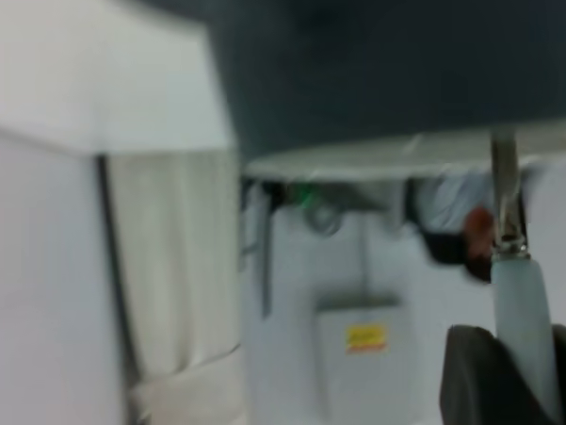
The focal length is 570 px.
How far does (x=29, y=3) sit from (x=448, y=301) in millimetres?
3441

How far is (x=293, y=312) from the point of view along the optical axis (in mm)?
3488

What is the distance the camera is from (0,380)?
52.9 centimetres

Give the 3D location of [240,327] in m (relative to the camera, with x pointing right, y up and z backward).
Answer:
(-0.072, -0.195, -0.969)

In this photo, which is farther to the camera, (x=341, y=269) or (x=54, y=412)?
(x=341, y=269)

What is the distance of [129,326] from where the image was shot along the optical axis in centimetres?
89.1

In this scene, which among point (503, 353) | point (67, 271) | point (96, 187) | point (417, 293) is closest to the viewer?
point (503, 353)

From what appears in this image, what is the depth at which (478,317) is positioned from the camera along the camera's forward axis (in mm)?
3467

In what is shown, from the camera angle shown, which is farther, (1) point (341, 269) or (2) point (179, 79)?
(1) point (341, 269)

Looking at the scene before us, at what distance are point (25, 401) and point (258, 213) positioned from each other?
194.2cm

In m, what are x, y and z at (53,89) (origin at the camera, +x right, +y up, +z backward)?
(-0.174, 0.093, -0.438)

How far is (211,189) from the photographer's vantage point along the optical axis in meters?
0.905

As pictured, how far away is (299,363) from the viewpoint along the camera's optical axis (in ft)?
11.481

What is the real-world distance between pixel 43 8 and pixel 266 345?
3.352 metres

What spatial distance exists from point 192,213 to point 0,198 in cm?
34.7

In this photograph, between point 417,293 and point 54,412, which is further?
point 417,293

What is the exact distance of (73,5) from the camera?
27.9 centimetres

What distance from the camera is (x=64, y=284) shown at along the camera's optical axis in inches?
27.48

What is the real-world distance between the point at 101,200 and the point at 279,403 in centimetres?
293.3

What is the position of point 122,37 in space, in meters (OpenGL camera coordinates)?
(-0.091, 0.099, -0.327)

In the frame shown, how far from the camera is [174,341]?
2.871 feet

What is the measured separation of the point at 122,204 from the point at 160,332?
7.96 inches

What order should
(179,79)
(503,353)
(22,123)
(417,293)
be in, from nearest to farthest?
(503,353) < (179,79) < (22,123) < (417,293)
